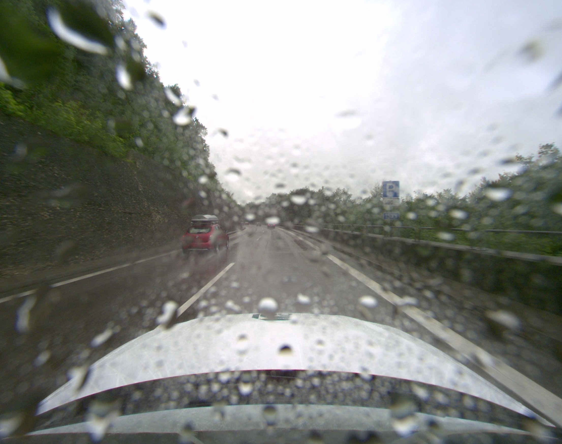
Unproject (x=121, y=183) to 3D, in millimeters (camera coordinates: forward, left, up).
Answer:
(12667, 8507, 2037)

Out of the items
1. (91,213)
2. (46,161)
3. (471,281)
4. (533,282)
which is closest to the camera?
(533,282)

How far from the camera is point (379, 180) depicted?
839cm

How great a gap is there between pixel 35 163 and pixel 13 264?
366 centimetres

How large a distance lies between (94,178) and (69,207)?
7.45ft

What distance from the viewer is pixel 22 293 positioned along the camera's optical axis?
530 cm

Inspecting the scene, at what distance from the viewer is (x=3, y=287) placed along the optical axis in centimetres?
587

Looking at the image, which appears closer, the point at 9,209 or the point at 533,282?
the point at 533,282

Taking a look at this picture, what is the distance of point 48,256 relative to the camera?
7.56 metres

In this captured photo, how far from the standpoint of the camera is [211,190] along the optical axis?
3687cm

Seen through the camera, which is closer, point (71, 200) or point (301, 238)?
point (71, 200)

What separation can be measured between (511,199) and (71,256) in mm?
27345

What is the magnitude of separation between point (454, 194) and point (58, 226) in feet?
203

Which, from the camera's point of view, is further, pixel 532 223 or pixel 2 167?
pixel 532 223

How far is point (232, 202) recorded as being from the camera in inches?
2287

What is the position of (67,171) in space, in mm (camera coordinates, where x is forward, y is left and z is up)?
(9354, 8517, 1978)

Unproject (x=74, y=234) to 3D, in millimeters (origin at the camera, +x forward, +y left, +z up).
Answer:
(8712, 7646, -471)

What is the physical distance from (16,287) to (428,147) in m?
12.5

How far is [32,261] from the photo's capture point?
695 cm

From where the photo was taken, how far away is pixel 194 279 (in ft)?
33.4

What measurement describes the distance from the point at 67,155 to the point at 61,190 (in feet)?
5.83

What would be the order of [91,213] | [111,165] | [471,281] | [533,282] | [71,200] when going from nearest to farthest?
[533,282] < [471,281] < [71,200] < [91,213] < [111,165]

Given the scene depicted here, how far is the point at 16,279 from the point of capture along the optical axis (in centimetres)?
628
